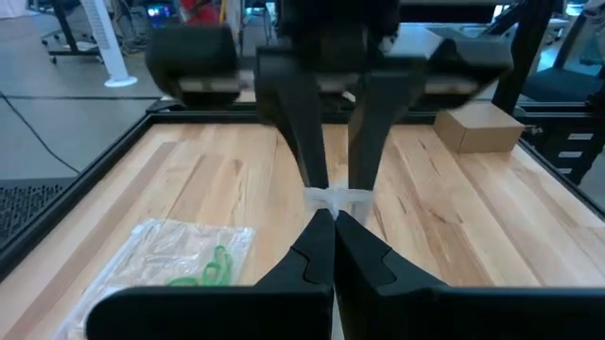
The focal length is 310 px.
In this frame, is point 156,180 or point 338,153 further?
point 338,153

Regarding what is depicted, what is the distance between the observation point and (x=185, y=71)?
6.02 inches

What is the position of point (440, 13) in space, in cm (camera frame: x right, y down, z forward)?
(39.1, -46.2, 87.9)

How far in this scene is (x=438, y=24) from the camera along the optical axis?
2.945 ft

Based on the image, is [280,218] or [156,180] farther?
[156,180]

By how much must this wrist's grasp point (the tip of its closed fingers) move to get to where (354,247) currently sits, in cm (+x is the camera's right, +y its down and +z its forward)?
(0.2, -0.1, -3.4)

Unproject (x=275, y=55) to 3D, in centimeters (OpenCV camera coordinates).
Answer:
(-1.5, -6.2, 16.0)

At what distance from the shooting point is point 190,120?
650 mm

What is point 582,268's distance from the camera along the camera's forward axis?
1.113 ft

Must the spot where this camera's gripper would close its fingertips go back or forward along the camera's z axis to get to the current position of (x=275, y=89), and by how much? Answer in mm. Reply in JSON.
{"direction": "forward", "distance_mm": 44}

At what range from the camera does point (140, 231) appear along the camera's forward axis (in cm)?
39.2

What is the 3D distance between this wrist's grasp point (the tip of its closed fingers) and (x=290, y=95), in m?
0.07

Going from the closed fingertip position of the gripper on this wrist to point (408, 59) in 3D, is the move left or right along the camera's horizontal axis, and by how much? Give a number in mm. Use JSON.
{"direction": "right", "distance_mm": 47}

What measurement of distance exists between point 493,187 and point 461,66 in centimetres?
37.2

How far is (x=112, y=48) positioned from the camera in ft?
9.71

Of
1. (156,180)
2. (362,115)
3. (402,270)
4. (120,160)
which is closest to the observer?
(402,270)

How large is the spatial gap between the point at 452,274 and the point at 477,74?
0.808 ft

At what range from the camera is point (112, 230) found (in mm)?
393

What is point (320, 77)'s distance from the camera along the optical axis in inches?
6.76

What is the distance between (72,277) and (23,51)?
5552 millimetres

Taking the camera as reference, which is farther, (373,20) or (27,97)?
(27,97)

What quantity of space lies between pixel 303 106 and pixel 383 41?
5.9 cm

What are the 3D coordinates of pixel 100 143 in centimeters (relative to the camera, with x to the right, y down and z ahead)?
(-144.0, -21.1, 213.9)

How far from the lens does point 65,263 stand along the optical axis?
1.151 feet

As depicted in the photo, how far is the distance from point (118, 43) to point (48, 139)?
4.319 feet

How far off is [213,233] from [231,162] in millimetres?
167

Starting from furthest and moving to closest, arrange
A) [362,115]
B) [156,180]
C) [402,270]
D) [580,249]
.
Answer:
1. [156,180]
2. [580,249]
3. [362,115]
4. [402,270]
